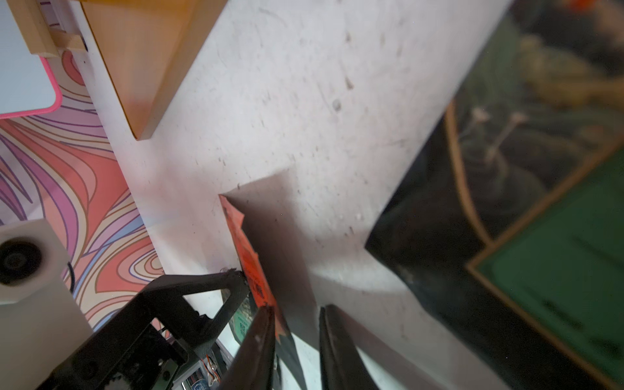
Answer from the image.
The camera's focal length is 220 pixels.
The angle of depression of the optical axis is 42 deg.
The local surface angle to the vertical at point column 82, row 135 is 6 deg.
